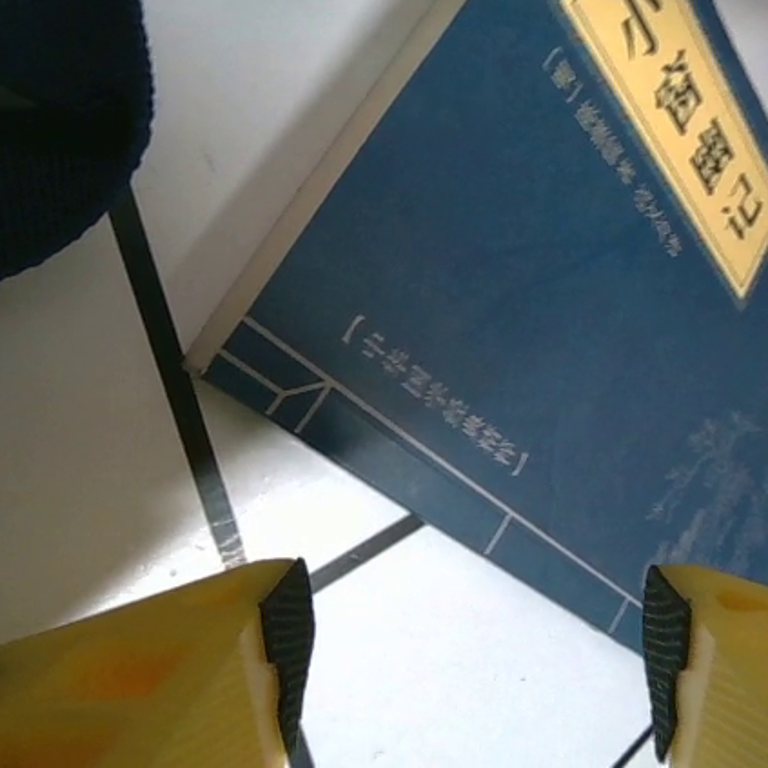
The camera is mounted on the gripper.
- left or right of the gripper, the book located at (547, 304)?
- Right
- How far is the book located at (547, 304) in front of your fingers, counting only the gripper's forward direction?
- Around 5.8 centimetres
